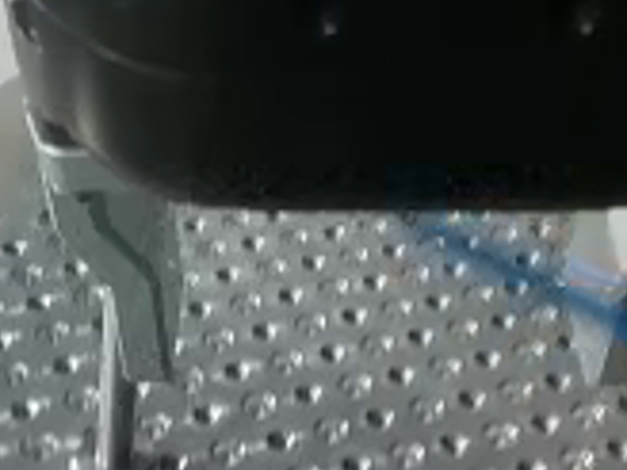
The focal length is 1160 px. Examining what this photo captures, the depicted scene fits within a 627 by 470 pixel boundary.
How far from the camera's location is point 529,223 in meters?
0.394

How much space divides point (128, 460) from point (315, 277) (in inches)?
4.14

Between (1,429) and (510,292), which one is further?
(510,292)

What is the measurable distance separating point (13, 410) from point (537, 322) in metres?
0.155

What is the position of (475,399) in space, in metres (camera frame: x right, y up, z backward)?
(0.044, -0.045, -0.314)

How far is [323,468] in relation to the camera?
0.923ft

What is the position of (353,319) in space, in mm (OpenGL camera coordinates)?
(12, -25, -340)

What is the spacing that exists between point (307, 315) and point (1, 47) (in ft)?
3.874

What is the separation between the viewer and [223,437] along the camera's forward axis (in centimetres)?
28.6

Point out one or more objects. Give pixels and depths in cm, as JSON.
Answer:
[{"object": "post", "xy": [120, 429], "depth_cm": 25.8}]

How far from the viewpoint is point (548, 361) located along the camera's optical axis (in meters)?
0.331

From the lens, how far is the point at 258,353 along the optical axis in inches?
12.44

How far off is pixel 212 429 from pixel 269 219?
0.105m

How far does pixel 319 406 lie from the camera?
0.984ft

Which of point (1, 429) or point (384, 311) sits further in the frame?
point (384, 311)

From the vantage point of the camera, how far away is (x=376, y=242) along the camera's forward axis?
1.221ft

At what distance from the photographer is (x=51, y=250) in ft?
1.130

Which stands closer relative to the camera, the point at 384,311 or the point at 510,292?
the point at 384,311
